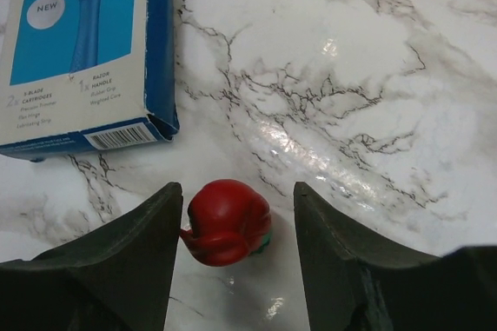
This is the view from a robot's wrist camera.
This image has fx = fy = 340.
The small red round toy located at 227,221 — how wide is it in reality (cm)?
3.6

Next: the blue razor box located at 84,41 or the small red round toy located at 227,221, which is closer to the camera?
small red round toy

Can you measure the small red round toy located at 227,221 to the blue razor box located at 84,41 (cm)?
15.6

